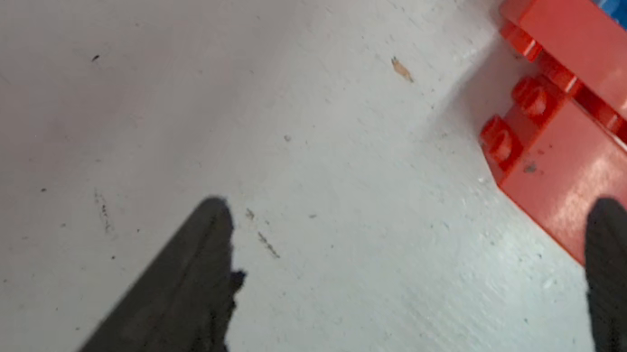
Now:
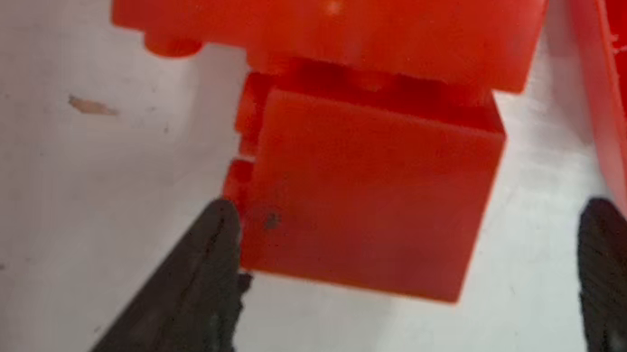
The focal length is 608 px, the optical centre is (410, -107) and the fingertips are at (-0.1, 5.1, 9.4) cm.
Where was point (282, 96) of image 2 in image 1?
[569, 103]
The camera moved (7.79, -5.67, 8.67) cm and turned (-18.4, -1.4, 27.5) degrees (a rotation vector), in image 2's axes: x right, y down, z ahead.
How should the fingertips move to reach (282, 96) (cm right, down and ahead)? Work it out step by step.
Same point in image 1: (569, 103)
Lens distortion: small
Without the rotation = (569, 103) rotated by (18.4, 1.4, -27.5) degrees = (610, -188)
Disparity in x = 610 - 282 = 328 px
Pixels from centre = 610 - 410 = 200 px
Depth = (focal length * move right - pixels from centre * move ahead) / disparity = (608 * 7.79 - 200 * 8.67) / 328 = (4736.32 - 1734) / 328 = 3002.32 / 328 = 9.2 cm
Right of the camera: about -1.9 cm
Down from the camera: about 2.9 cm
Offset = (right, down, depth) - fingertips = (-1.9, 2.9, 9.2) - (-0.1, 5.1, 9.4) = (-1.8, -2.2, -0.2) cm
Between the fingers? no
